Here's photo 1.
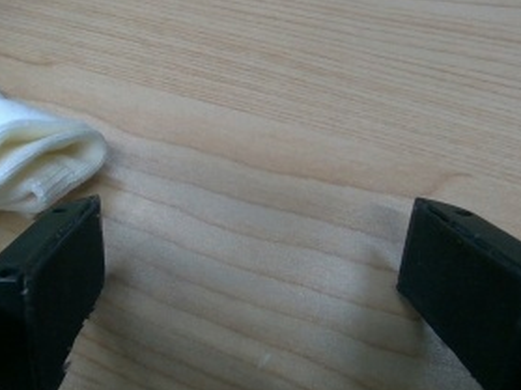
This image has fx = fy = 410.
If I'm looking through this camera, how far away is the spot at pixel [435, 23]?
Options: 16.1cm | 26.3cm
16.1cm
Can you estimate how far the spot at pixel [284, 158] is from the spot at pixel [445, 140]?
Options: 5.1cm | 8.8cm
5.1cm
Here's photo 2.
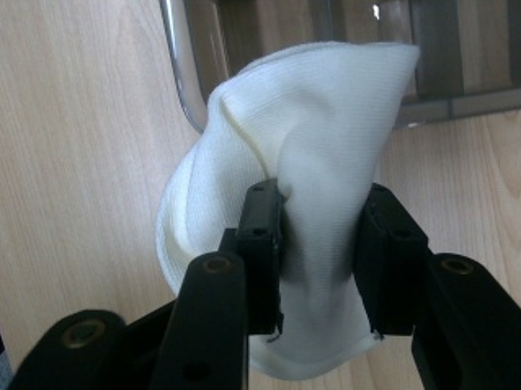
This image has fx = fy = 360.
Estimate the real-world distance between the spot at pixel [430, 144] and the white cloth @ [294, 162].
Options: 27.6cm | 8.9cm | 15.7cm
15.7cm
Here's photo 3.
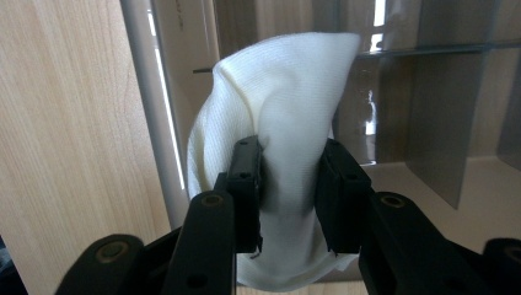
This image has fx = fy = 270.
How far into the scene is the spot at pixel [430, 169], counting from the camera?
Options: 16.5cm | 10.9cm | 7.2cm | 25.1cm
16.5cm
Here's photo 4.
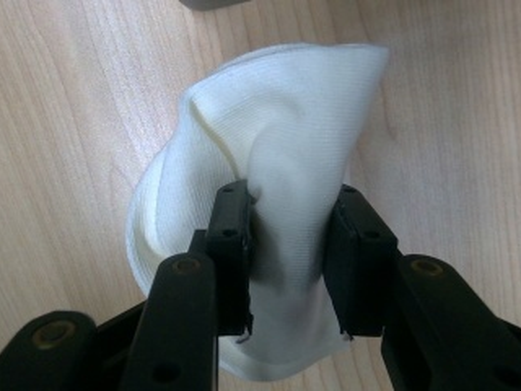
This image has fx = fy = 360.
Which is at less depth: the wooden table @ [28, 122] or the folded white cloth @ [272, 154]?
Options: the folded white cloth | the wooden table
the folded white cloth
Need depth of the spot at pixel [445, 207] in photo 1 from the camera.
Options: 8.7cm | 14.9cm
8.7cm
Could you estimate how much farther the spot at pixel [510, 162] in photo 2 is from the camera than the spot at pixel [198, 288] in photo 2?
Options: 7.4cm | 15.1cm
15.1cm
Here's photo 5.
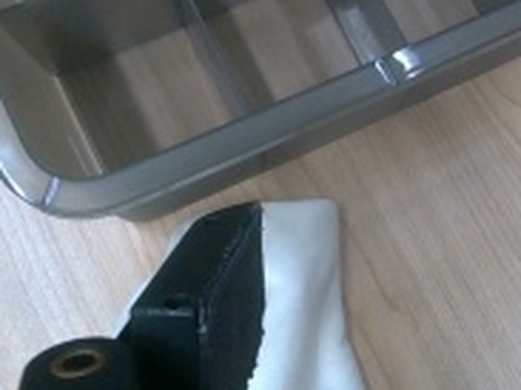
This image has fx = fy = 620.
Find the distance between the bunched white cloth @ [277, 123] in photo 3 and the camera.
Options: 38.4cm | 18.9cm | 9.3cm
9.3cm
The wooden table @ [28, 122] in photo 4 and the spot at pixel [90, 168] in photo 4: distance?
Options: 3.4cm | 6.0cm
3.4cm
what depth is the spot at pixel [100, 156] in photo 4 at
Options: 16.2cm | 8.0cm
16.2cm
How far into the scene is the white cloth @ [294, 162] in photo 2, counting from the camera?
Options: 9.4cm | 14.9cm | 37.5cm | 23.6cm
9.4cm
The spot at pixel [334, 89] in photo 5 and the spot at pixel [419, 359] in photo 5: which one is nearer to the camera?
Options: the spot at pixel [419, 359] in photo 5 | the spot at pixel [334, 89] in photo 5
the spot at pixel [334, 89] in photo 5
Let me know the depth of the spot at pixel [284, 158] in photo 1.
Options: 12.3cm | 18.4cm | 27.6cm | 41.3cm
12.3cm
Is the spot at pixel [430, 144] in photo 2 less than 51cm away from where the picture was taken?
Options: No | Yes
Yes
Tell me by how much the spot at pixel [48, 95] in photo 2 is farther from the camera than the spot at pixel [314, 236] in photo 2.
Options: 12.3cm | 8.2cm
12.3cm
